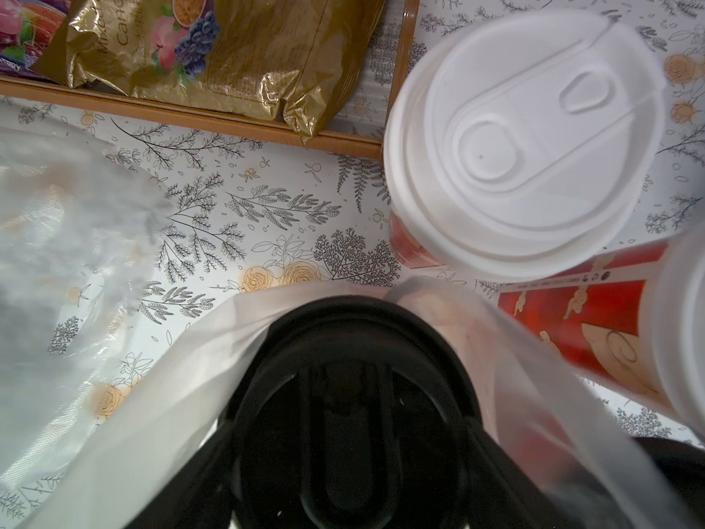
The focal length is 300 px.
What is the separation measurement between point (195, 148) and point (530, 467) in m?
0.334

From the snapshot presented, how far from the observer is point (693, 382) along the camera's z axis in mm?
97

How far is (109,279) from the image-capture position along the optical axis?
0.276 m

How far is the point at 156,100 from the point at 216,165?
0.067 metres

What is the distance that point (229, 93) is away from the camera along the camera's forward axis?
237mm

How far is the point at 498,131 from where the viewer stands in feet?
0.318

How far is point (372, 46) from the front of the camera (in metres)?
0.288

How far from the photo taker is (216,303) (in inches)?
10.73

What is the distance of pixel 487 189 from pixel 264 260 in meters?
0.220

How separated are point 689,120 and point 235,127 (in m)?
0.416

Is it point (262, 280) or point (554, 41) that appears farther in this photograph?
point (262, 280)

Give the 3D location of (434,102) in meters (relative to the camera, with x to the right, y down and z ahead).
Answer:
(0.027, -0.050, 0.099)

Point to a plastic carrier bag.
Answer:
(173, 381)

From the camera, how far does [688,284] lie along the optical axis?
0.333 feet

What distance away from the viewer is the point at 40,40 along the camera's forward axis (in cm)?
26.1

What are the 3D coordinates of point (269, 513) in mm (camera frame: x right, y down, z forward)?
(-23, 62, 78)

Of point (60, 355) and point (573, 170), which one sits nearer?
point (573, 170)

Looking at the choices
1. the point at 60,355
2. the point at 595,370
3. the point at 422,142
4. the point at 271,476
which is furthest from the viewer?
the point at 60,355
